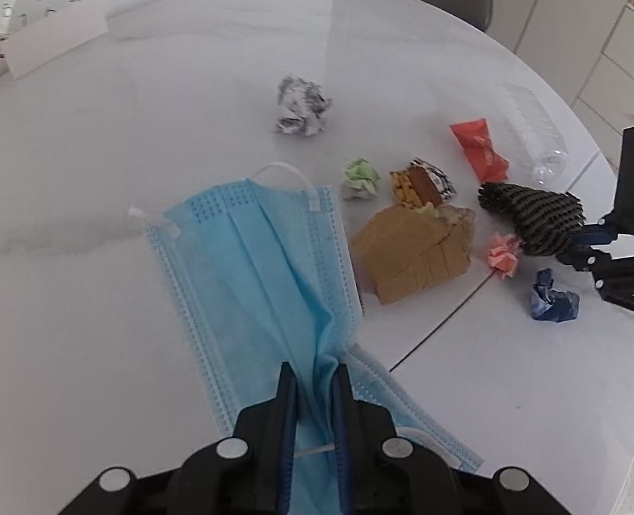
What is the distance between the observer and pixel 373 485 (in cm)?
6.4

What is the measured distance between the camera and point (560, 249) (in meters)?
0.286

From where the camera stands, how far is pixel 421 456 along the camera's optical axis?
68 mm

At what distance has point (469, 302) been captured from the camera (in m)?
0.279

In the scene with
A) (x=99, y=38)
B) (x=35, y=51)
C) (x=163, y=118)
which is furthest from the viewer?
(x=99, y=38)

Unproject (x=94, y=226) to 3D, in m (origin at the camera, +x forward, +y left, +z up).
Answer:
(0.287, 0.194, 0.031)

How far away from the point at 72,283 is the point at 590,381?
0.444 metres

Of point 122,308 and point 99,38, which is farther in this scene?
point 99,38

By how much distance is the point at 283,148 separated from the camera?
0.349 m

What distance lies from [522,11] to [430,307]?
1.938 meters

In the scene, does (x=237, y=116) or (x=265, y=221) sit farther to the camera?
(x=237, y=116)

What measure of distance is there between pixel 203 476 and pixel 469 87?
1.785 ft

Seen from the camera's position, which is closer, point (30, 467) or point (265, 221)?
point (265, 221)

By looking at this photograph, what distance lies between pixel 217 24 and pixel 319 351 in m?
0.586

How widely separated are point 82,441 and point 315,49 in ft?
1.711

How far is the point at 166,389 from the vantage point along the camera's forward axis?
223 mm

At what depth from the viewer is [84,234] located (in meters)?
0.282

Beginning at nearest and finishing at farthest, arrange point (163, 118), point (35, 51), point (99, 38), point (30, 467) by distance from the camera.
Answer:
point (30, 467)
point (163, 118)
point (35, 51)
point (99, 38)

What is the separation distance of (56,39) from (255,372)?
67.7 cm

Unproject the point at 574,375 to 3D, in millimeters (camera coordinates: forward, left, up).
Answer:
(251, -220, -95)

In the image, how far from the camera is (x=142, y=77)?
1.361 feet

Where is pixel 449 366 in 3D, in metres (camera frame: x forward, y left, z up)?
(0.250, -0.096, -0.077)

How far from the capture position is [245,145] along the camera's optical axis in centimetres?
34.8
